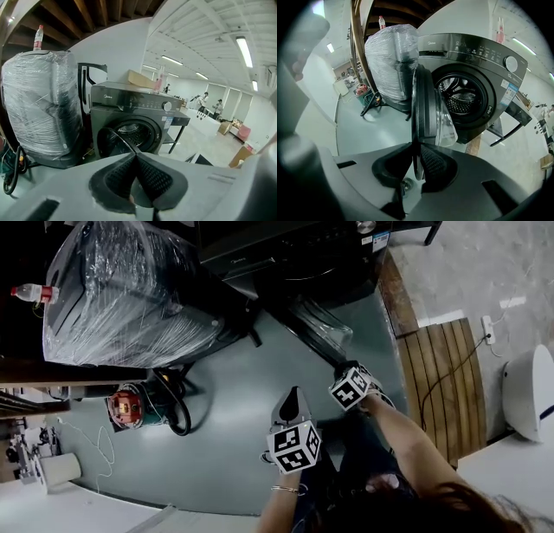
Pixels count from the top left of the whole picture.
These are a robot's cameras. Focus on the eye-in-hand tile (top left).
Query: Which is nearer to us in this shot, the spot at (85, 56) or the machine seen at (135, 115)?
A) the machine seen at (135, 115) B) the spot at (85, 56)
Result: A
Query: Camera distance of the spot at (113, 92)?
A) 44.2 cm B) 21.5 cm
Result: A
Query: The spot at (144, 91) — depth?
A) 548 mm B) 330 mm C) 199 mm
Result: A
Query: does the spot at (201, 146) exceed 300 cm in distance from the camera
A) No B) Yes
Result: A
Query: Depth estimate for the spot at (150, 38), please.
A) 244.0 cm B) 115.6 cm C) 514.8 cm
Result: A
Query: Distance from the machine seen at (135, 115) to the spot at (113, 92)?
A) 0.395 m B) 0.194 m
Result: B
